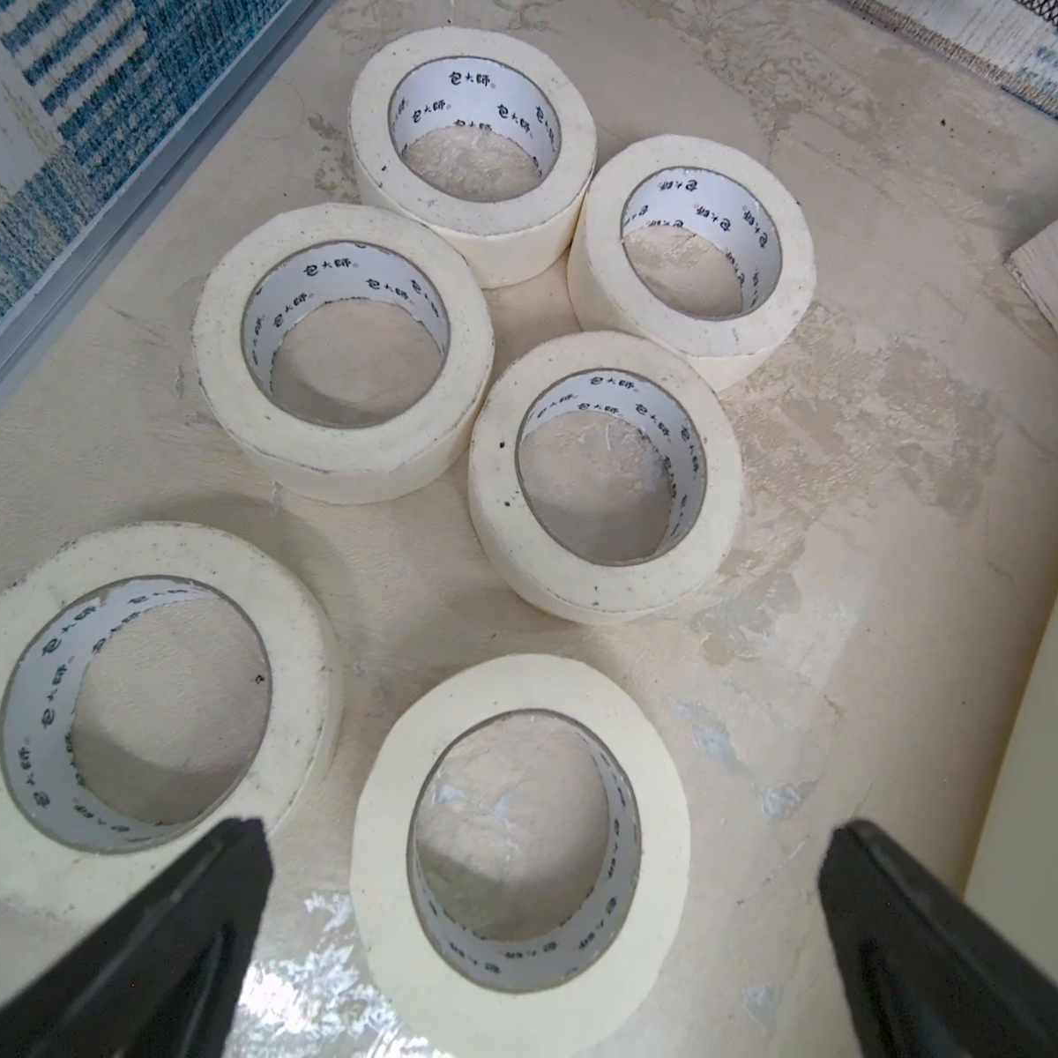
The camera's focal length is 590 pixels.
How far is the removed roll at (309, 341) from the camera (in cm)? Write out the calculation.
Actual size ≈ 11.4 cm
Edge pixels: (198, 304), (482, 399)
Apparent size = √((482 - 198)² + (399 - 304)²) = 299 px
Distance = focal length × actual size / apparent size = 590 × 11.4 / 299 = 22.5 cm
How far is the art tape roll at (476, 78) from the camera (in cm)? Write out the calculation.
Actual size ≈ 11.8 cm
Edge pixels: (366, 64), (576, 216)
Apparent size = √((576 - 366)² + (216 - 64)²) = 259 px
Distance = focal length × actual size / apparent size = 590 × 11.8 / 259 = 26.9 cm
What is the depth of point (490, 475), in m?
0.230
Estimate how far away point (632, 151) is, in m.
0.285
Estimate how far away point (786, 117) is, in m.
0.359
